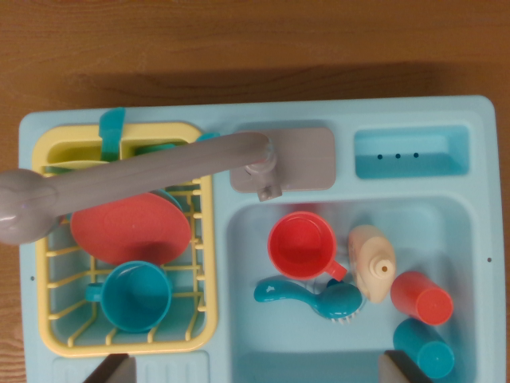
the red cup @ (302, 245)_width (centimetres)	5.8
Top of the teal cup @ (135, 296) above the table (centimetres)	8.4
